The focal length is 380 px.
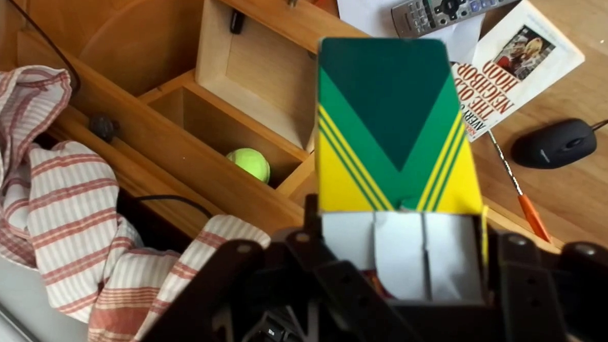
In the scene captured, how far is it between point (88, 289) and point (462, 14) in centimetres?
50.7

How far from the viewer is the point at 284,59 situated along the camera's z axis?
0.49 meters

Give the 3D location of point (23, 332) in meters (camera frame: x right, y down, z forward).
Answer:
(-0.348, 0.201, 0.474)

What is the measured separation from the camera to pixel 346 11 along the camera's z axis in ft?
1.91

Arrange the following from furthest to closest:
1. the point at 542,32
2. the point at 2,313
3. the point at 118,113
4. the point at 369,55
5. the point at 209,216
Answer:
the point at 2,313 > the point at 542,32 > the point at 118,113 > the point at 209,216 > the point at 369,55

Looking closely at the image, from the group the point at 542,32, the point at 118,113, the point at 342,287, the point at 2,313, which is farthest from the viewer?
the point at 2,313

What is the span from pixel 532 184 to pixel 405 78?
533 mm

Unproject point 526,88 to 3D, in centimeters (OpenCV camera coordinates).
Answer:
(29.3, -10.8, 49.1)

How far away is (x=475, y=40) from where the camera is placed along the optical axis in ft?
1.62

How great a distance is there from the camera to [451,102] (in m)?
0.15

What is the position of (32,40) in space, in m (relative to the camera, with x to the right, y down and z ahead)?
(-0.284, -0.137, 0.403)

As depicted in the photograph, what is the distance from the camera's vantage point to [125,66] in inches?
21.37

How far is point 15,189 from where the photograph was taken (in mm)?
318

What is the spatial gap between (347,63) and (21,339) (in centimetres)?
54.2

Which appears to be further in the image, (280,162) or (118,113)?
(280,162)

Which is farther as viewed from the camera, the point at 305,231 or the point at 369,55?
the point at 369,55

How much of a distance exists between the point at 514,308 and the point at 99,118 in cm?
38.2

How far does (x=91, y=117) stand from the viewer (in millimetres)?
397

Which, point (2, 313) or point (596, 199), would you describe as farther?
point (596, 199)

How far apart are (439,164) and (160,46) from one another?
21.56 inches

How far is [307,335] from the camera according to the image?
104mm

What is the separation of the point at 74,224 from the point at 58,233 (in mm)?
12

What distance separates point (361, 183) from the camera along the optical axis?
0.430 ft
